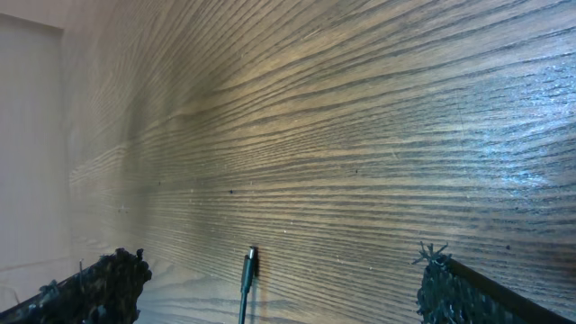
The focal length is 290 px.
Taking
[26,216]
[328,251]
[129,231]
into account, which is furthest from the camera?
[26,216]

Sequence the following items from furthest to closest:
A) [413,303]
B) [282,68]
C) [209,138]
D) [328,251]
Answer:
[209,138] → [282,68] → [328,251] → [413,303]

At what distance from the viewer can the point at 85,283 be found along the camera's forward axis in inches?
2.71

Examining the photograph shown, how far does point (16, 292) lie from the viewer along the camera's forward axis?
697mm

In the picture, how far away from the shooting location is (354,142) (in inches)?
6.06

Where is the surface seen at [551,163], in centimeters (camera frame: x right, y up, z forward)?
(9.1, -0.1, 9.9)

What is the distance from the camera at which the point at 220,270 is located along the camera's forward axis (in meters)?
0.25

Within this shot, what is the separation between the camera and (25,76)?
2.443 feet

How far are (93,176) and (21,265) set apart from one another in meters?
0.37

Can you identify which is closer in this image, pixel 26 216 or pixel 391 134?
pixel 391 134

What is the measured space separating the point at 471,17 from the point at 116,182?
1.627ft

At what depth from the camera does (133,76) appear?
0.39 meters

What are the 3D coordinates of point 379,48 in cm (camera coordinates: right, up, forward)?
(4.6, 5.5, 14.2)

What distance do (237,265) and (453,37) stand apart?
20.7cm

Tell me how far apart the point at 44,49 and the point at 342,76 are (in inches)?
37.46

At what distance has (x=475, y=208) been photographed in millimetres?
115

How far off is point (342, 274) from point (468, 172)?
8.5cm

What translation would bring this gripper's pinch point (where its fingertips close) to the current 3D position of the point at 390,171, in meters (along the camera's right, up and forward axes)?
(0.050, 0.030, 0.045)

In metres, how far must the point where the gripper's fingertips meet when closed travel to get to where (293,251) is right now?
0.10

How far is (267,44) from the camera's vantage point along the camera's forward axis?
200 mm

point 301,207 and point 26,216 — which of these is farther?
point 26,216

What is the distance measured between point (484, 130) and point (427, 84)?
0.03 m

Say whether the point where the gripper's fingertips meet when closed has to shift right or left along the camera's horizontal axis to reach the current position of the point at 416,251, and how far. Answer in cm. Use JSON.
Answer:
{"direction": "right", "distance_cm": 6.0}

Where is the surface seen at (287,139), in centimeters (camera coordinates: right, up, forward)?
(0.1, 1.3, 18.9)

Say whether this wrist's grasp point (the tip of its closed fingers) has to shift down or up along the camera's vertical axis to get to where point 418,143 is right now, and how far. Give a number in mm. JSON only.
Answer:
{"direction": "up", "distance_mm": 42}

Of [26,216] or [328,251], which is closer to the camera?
[328,251]

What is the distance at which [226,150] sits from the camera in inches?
9.41
